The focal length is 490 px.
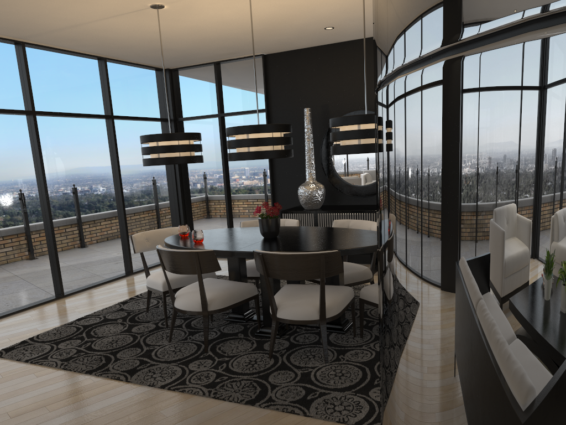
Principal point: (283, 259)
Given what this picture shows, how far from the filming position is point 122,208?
6316mm

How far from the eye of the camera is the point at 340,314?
3463 mm

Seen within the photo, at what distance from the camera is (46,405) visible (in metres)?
3.05

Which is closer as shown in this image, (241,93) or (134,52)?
(134,52)

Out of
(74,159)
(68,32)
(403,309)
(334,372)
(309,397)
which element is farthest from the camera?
(74,159)

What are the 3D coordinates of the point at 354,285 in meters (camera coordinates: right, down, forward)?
(0.62, 0.22, 4.20)

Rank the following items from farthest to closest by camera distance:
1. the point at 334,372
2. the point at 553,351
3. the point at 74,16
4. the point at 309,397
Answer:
the point at 74,16, the point at 334,372, the point at 309,397, the point at 553,351

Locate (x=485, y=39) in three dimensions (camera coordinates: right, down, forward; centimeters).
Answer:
(10, -11, 25)

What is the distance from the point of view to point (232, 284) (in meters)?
3.95

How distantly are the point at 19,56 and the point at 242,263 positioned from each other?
3.25 meters

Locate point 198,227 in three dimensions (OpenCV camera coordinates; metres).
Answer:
(-1.27, -0.49, 7.38)

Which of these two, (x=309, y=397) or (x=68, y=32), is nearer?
(x=309, y=397)

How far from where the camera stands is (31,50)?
16.9ft

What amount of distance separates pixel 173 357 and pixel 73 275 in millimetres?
2730

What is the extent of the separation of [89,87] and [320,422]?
5.00 meters

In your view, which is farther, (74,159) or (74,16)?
(74,159)

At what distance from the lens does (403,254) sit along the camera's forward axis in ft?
1.14

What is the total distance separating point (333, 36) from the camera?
221 inches

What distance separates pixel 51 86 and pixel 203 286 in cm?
337

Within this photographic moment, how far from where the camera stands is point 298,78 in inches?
245

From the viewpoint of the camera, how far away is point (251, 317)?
4.38 metres

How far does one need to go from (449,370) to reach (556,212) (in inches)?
4.8

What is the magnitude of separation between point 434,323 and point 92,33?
547 cm
